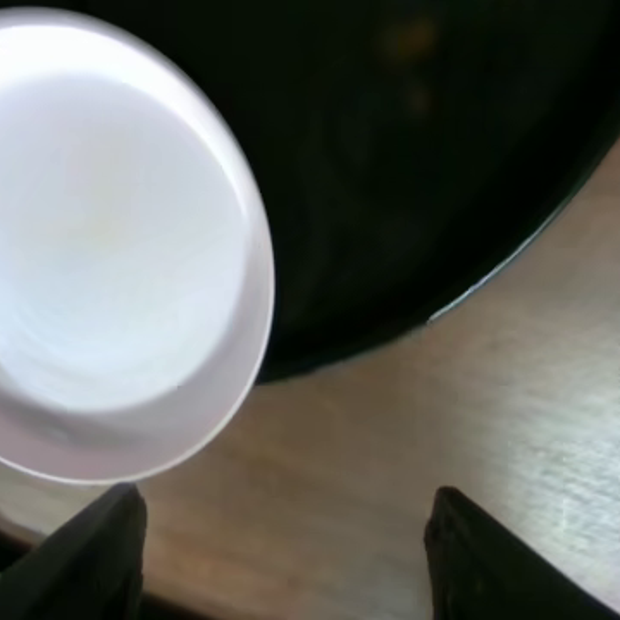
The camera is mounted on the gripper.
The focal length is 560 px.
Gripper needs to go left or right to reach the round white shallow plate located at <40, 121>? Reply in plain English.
Relative to my fingers, the round white shallow plate located at <40, 121> is on my left.
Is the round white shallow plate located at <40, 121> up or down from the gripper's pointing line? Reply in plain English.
To aim directly at the round white shallow plate located at <40, 121>, the end effector must shift, in its own frame, up.
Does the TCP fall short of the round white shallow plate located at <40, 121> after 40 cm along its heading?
No
